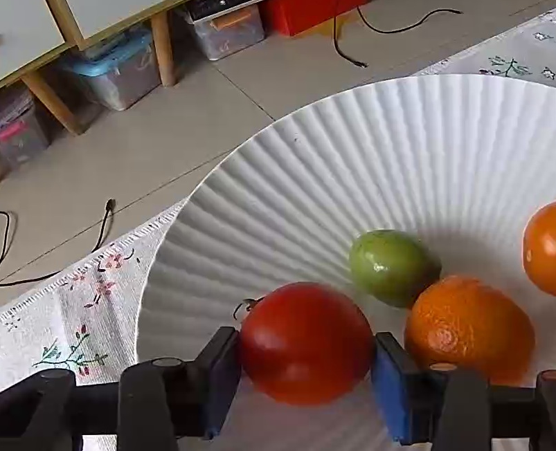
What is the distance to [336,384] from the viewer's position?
138 millimetres

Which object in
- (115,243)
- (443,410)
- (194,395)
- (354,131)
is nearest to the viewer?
(443,410)

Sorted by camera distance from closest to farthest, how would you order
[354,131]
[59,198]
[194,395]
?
[194,395], [354,131], [59,198]

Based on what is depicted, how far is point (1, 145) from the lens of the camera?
950mm

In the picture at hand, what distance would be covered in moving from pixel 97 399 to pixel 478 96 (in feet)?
0.619

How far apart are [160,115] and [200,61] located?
0.621 feet

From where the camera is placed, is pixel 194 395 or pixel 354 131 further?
pixel 354 131

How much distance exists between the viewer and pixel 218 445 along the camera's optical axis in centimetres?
13.8

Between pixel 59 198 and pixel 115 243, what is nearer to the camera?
pixel 115 243

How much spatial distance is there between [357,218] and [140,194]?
68.0 centimetres

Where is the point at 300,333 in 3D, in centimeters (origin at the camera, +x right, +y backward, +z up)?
(0.6, -13.7, -2.9)

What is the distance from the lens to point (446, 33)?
95.1 centimetres

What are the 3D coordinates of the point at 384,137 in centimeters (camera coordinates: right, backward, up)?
(4.5, -21.5, 3.8)

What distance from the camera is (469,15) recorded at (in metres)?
0.985

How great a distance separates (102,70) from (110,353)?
885mm

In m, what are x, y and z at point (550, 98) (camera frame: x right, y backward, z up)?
(0.114, -0.191, 0.054)

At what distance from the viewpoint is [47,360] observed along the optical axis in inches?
8.42

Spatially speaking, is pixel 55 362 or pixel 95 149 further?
pixel 95 149

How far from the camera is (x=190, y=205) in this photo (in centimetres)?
19.8

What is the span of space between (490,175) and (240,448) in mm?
142

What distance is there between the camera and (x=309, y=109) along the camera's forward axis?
0.220 meters

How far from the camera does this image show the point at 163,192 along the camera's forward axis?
81.8 cm
